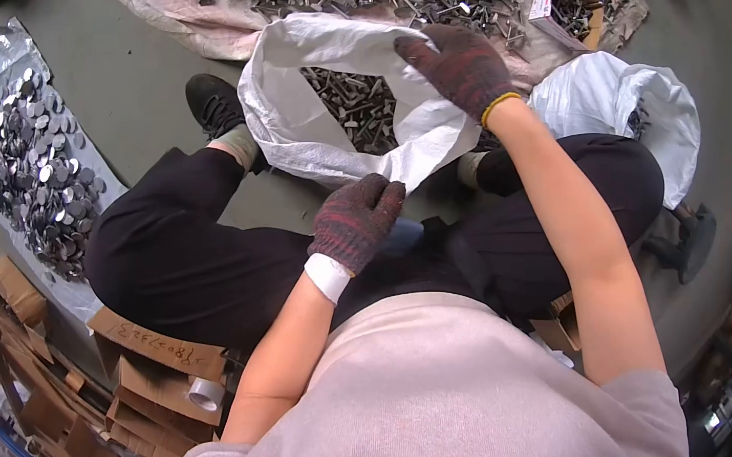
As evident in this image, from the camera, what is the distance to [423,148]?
1.290 feet

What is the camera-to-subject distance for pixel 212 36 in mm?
476

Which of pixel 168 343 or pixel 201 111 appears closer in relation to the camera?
pixel 201 111

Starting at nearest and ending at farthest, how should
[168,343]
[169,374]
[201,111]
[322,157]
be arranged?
[322,157] → [201,111] → [168,343] → [169,374]

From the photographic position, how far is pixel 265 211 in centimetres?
66.0

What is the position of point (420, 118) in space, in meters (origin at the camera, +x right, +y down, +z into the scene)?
(0.069, -0.135, 0.368)

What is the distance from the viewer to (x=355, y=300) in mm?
355

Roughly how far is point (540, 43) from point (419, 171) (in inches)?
18.96

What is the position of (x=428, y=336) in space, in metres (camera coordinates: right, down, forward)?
(0.061, 0.106, 0.291)

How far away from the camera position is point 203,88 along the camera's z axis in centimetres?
47.4

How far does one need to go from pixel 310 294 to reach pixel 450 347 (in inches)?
5.87

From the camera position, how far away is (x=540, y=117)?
56.8cm

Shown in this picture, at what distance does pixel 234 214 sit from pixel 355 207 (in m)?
0.445

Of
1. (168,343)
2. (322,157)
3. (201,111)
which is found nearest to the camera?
(322,157)

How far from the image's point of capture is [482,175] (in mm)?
499

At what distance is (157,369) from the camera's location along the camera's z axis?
0.649m

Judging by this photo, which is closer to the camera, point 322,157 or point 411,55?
point 411,55

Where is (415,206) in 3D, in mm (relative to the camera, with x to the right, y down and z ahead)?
(110, -48, 692)

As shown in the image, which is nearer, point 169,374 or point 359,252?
point 359,252

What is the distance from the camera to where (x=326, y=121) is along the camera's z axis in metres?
0.491

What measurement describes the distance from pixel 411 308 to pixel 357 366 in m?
0.094

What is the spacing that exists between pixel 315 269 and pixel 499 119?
230 millimetres

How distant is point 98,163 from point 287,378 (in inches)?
28.65
